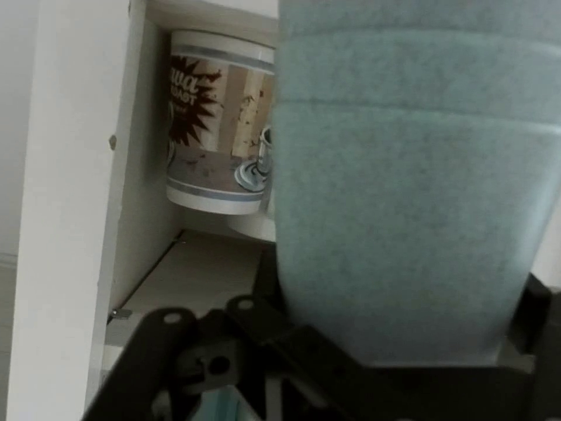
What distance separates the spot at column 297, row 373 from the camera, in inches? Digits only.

3.4

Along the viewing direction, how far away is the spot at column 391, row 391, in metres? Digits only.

0.075

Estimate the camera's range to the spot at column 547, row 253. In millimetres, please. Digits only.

262

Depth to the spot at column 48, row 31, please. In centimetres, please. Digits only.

18.9

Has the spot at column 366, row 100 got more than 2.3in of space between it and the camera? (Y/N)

Y

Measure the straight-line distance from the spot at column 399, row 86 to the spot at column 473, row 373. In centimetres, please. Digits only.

6.3

